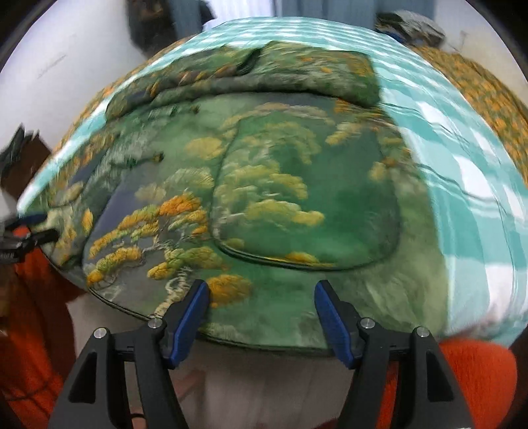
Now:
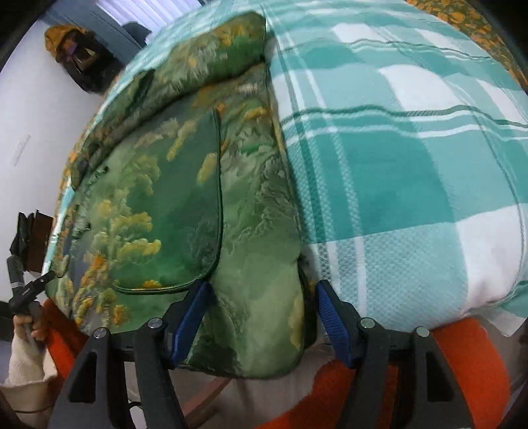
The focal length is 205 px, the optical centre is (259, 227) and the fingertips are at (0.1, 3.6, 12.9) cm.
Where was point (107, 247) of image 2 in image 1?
[215, 193]
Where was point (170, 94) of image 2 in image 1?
[307, 84]
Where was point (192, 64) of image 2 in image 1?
[330, 73]
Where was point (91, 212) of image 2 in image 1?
[167, 144]
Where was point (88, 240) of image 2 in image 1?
[157, 173]
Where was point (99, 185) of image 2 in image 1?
[186, 122]
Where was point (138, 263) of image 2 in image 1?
[286, 229]
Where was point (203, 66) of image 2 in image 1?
[342, 81]
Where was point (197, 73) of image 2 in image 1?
[337, 84]
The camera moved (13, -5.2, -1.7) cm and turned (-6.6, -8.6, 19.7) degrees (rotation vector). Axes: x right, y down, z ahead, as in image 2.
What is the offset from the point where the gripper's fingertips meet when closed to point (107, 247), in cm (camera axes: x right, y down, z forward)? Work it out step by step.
Match in image 1: (215, 193)
Lens distortion: too large to triangulate
Estimated depth ≈ 16.1 cm
Right of the camera ≈ -15.2 cm
Down from the camera ≈ 2.0 cm
Offset = (right, down, depth) − fingertips = (-15.2, 2.0, 16.1) − (0.1, 3.6, 12.9) = (-15.3, -1.6, 3.2) cm
Would closing now pinch that exact spot? no
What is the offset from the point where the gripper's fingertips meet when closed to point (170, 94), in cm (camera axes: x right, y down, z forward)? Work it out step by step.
Match in image 1: (307, 84)
Lens distortion: too large to triangulate
Estimated depth ≈ 18.9 cm
Right of the camera ≈ -10.7 cm
Down from the camera ≈ -15.9 cm
Offset = (right, down, depth) − fingertips = (-10.7, -15.9, 18.9) − (0.1, 3.6, 12.9) = (-10.8, -19.5, 6.0) cm
Would closing now pinch that exact spot? no
